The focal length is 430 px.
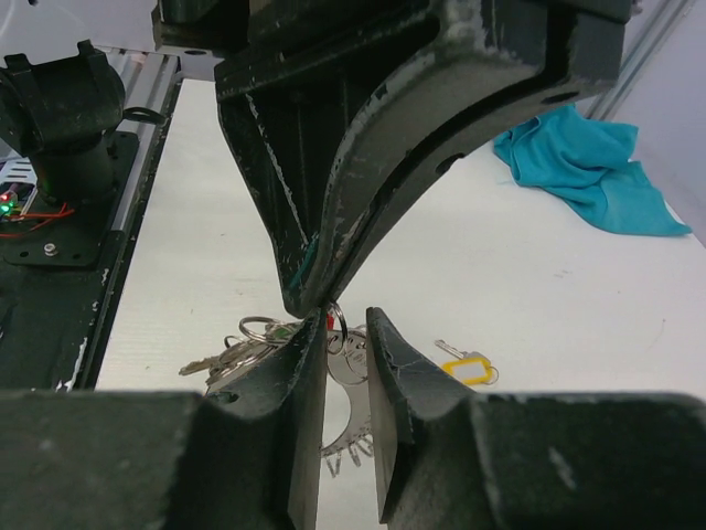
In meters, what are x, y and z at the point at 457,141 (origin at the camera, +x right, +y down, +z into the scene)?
(0.023, -0.028, 0.095)

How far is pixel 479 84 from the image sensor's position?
69mm

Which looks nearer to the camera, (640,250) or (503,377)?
(503,377)

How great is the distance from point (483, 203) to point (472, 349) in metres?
0.218

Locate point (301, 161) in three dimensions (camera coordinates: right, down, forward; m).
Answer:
(-0.015, -0.030, 0.125)

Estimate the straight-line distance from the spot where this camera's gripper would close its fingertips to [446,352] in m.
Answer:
0.259

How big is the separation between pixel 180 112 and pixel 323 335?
52.5cm

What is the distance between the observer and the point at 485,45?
61 millimetres

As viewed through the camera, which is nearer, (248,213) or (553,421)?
(553,421)

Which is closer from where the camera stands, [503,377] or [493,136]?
[493,136]

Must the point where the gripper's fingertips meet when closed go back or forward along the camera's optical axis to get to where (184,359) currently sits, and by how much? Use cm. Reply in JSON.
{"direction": "forward", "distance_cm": 18.8}

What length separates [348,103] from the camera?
91 mm

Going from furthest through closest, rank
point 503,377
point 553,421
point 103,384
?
point 503,377 → point 103,384 → point 553,421

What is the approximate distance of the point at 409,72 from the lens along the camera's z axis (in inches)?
2.61

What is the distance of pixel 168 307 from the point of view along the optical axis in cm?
36.5

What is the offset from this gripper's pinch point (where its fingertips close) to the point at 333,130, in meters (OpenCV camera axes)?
(-0.003, -0.051, -0.041)

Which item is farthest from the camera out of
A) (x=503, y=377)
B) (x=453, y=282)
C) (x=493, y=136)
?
(x=453, y=282)

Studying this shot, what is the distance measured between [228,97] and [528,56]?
0.286ft

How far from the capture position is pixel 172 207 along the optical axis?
1.440 feet

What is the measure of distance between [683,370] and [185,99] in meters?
0.653

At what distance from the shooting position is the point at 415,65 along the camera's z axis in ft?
0.214

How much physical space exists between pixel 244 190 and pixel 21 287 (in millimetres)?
221

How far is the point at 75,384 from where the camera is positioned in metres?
0.310

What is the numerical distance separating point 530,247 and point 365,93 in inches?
18.08

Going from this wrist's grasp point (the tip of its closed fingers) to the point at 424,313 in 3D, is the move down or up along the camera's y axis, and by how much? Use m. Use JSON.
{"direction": "down", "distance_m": 0.027}

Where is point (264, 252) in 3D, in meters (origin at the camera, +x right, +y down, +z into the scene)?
(-0.087, -0.014, 0.423)

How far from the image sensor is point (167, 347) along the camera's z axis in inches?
13.46
